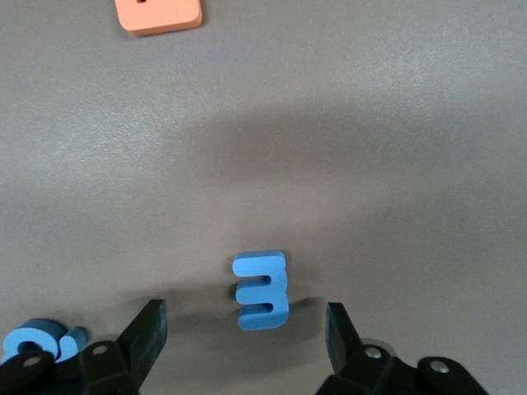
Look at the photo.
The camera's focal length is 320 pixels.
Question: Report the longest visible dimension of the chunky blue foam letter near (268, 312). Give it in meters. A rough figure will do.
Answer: 0.04 m

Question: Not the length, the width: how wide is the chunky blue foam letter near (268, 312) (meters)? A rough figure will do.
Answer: 0.02 m

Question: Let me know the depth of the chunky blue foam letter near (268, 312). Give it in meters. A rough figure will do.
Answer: 0.15 m

